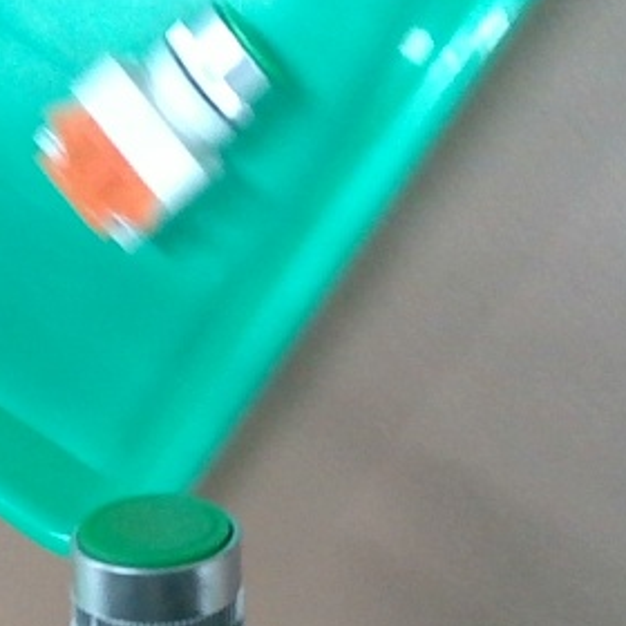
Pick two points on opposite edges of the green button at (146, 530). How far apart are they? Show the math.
Actual span ≈ 2.5 cm
Edges: (79, 530), (233, 530)
Apparent span = 233 - 79 = 154 px
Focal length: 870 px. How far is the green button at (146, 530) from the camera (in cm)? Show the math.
Depth = focal length × actual span / apparent span = 870 × 2.5 / 154 = 14.1 cm
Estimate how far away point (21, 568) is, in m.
0.32
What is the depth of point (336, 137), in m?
0.24
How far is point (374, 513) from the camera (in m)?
0.28
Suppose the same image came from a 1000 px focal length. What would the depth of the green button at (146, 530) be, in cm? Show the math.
Depth = focal length × actual span / apparent span = 1000 × 2.5 / 154 = 16.2 cm
